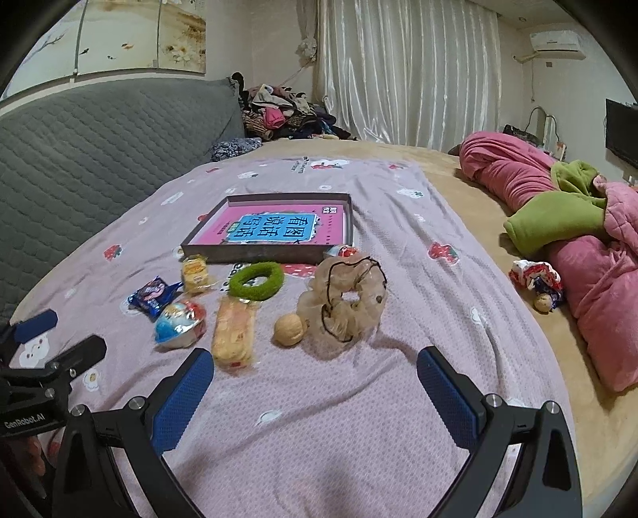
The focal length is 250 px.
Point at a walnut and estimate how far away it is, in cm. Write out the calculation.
Pixel: (289, 329)
Edge pixels: (276, 321), (301, 339)
Span in pixels = √((301 − 276)² + (339 − 321)²) = 31 px
True span ≈ 3.2 cm
Depth = focal length × true span ÷ span in pixels = 250 × 3.2 ÷ 31 = 25.8 cm
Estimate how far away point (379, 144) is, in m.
1.377
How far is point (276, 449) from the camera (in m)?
0.165
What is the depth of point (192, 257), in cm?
37.4
